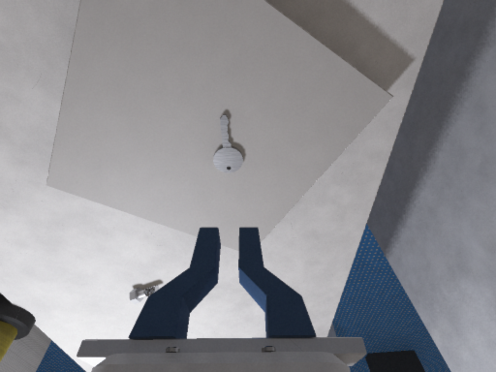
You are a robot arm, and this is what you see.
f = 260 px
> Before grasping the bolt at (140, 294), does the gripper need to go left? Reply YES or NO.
YES
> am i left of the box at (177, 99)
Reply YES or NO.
NO
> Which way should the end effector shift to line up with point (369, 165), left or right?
Right
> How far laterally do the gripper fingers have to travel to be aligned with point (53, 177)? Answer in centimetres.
17.1 centimetres to the left
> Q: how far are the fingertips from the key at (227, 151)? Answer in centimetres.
10.9 centimetres
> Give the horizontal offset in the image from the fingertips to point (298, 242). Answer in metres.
0.079 metres to the right
